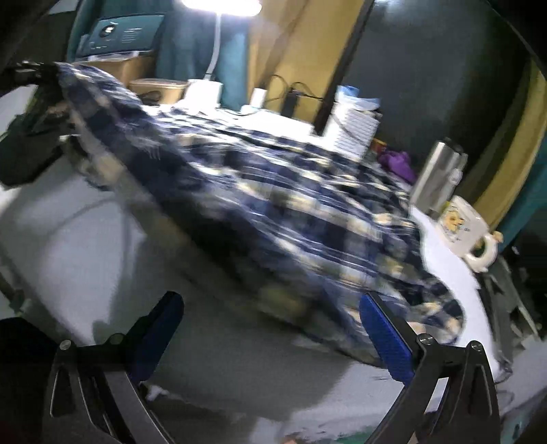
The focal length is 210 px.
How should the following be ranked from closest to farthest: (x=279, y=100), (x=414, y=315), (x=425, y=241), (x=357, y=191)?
1. (x=414, y=315)
2. (x=357, y=191)
3. (x=425, y=241)
4. (x=279, y=100)

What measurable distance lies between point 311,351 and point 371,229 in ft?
0.36

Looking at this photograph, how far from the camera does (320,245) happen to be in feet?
0.51

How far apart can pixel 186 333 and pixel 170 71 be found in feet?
2.23

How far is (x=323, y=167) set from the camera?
0.29 metres

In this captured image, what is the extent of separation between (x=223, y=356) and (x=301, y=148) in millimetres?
324

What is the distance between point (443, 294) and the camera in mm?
140

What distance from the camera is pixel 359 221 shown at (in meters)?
0.17

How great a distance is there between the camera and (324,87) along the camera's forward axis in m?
0.45

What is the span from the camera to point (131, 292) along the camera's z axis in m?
0.11

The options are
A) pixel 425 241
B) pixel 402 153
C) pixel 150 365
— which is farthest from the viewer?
pixel 402 153

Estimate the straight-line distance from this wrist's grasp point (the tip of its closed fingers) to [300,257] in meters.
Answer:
0.03

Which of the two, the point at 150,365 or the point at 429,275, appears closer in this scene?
the point at 150,365

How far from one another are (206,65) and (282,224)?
55.1 centimetres

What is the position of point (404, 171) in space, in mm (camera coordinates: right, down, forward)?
(324, -150, 428)

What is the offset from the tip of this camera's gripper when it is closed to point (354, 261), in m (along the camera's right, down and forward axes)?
(0.062, -0.015, 0.023)

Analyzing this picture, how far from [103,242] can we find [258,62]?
0.54 metres

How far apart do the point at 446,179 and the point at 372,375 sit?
0.38m

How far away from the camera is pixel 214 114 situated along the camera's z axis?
1.423 feet

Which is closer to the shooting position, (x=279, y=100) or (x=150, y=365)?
(x=150, y=365)

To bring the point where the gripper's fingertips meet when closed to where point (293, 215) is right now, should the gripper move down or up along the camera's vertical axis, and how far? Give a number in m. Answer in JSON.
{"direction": "up", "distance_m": 0.051}

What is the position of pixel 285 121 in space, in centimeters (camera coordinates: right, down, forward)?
(3.7, -29.1, 49.2)

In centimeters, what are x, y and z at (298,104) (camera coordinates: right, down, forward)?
(7.5, -34.9, 49.4)

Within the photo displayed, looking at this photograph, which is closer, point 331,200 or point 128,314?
point 128,314

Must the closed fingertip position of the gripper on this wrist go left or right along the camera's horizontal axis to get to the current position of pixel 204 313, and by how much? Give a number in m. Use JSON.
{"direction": "left", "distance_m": 0.042}

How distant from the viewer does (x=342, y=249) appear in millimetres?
156

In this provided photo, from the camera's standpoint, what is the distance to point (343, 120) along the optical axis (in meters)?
0.42
